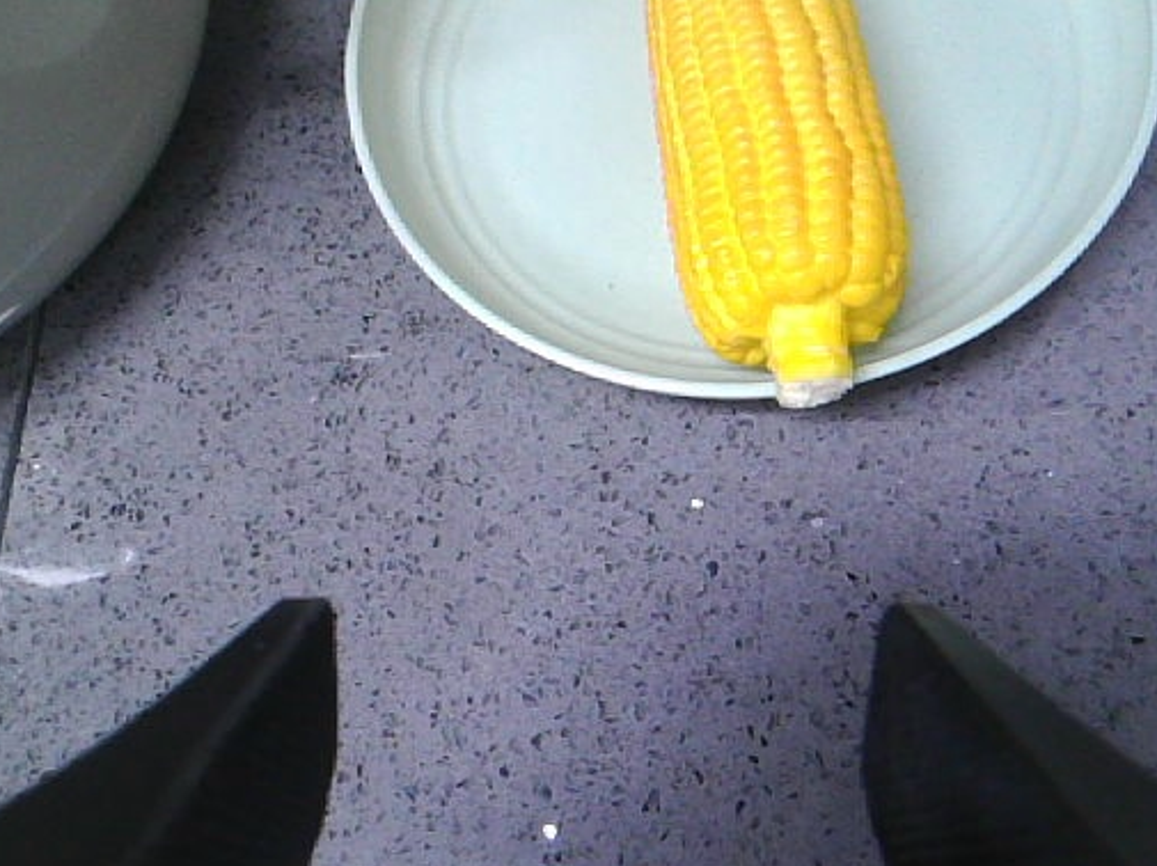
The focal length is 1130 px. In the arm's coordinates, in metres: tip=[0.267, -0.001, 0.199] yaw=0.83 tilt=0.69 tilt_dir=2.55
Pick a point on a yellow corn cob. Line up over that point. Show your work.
Yellow corn cob: at (786, 221)
Where the gripper would land: (674, 727)
Error right in the image ≈ 0.025 m
Error up in the image ≈ 0.094 m
Image right, in the arm's axes = (cos(yaw), sin(yaw)) = (cos(0.83), sin(0.83)) = (0.675, 0.738)
Image up, in the arm's axes = (-sin(yaw), cos(yaw)) = (-0.738, 0.675)
Move = error right * image right + error up * image up = 0.025 * (0.675, 0.738) + 0.094 * (-0.738, 0.675) = (-0.052, 0.082) m
New position = tip + move = (0.267, -0.001) + (-0.052, 0.082) = (0.215, 0.081) m
Length of the move = sqrt((-0.052)^2 + 0.082^2) = 0.097 m
Lined up before the move (within 0.02 m)? 0.097 >= 0.02, so no
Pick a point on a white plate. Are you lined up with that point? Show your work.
White plate: at (1011, 3)
Where the gripper would land: (674, 727)
Error right in the image ≈ 0.086 m
Error up in the image ≈ 0.177 m
Image right, in the arm's axes = (cos(yaw), sin(yaw)) = (cos(0.83), sin(0.83)) = (0.675, 0.738)
Image up, in the arm's axes = (-sin(yaw), cos(yaw)) = (-0.738, 0.675)
Move = error right * image right + error up * image up = 0.086 * (0.675, 0.738) + 0.177 * (-0.738, 0.675) = (-0.073, 0.183) m
New position = tip + move = (0.267, -0.001) + (-0.073, 0.183) = (0.194, 0.182) m
Length of the move = sqrt((-0.073)^2 + 0.183^2) = 0.197 m
Lined up (within 0.02 m)? 0.197 >= 0.02, so no
